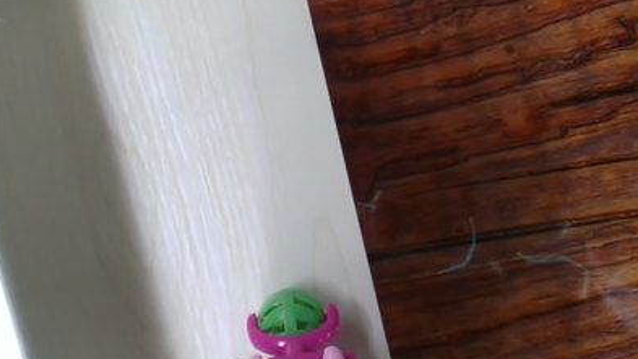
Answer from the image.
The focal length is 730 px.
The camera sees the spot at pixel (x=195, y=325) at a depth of 304 millimetres.
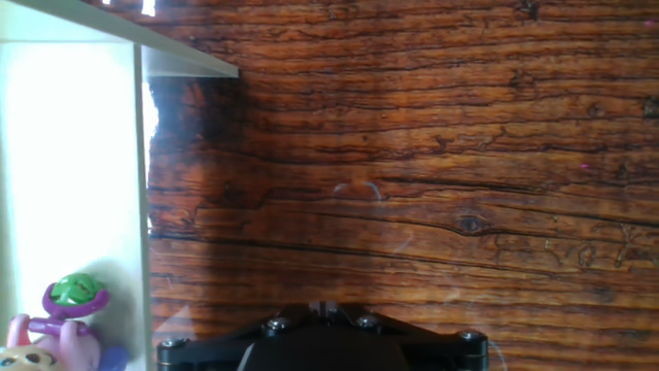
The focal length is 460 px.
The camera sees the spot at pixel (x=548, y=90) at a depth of 526 millimetres.
